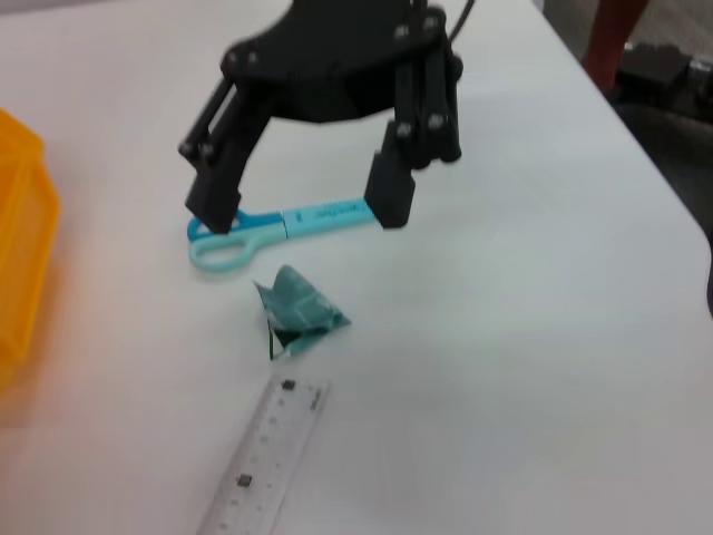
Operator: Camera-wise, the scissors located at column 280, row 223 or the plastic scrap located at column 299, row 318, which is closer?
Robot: The plastic scrap.
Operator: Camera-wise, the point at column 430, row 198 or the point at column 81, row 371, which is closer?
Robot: The point at column 81, row 371.
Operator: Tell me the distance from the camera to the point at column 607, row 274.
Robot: Around 34.4 cm.
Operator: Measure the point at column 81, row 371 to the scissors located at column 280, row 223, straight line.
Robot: roughly 12.7 cm
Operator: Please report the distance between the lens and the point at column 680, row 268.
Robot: 34.4 cm, roughly.
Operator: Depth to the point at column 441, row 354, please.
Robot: Its depth is about 31.8 cm.
